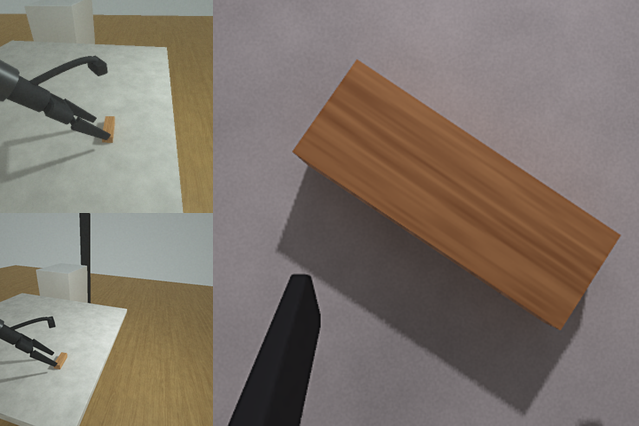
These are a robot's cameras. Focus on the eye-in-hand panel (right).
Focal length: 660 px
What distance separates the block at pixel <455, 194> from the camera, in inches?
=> 6.4 inches.
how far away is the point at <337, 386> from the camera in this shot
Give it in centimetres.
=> 18.2 centimetres.
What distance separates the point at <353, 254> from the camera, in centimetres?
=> 18.4 centimetres.
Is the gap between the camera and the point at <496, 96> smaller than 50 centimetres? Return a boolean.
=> True
